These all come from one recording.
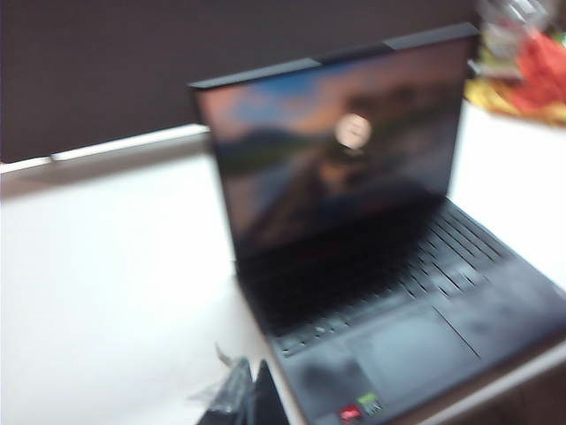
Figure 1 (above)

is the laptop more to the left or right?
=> right
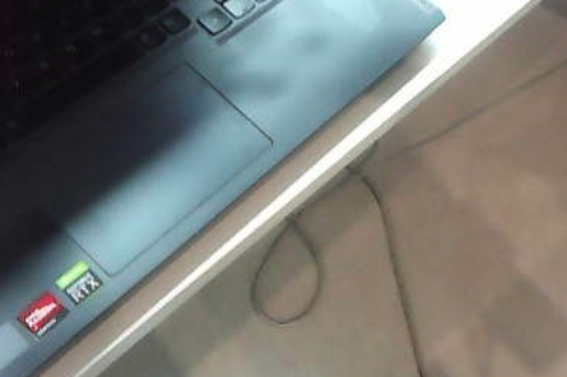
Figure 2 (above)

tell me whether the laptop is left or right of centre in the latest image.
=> left
